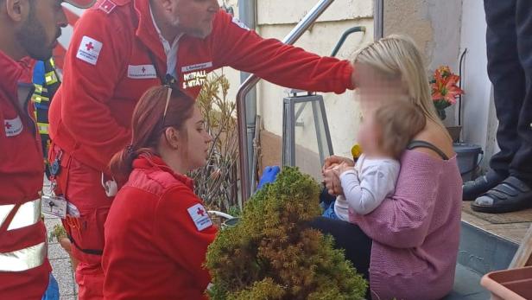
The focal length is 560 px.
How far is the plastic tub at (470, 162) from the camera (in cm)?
310.9
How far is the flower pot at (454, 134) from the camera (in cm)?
326.0
